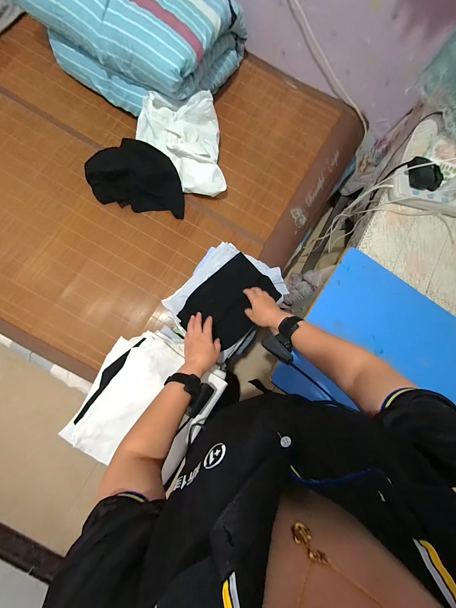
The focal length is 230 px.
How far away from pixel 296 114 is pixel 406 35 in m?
0.392

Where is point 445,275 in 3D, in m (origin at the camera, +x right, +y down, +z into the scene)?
(0.589, -0.077, 0.633)

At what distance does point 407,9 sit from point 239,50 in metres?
0.579

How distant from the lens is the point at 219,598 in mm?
129

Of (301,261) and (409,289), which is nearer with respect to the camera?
(409,289)

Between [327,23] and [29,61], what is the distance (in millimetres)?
1133

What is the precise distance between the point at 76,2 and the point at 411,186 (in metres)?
1.124

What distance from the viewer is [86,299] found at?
2.753 ft

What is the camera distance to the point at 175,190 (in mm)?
904

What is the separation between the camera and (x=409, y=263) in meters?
0.635

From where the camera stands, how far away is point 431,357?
0.613 metres

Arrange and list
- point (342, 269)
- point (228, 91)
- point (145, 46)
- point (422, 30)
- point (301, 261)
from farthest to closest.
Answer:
1. point (301, 261)
2. point (228, 91)
3. point (422, 30)
4. point (145, 46)
5. point (342, 269)

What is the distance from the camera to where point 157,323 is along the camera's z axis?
0.861 meters

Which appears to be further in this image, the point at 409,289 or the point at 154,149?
the point at 154,149

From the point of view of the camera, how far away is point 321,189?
3.294 feet

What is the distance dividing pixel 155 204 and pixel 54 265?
428 millimetres

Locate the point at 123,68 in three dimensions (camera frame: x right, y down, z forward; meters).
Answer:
(-0.347, -0.783, 0.779)

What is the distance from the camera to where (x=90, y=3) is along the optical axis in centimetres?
70.1

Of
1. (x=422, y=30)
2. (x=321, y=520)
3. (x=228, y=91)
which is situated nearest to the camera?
(x=321, y=520)

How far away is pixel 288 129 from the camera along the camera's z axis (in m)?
1.018

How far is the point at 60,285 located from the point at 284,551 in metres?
0.952

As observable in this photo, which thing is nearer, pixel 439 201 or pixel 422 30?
pixel 439 201

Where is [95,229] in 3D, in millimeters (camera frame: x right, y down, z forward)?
(-499, -281, 879)
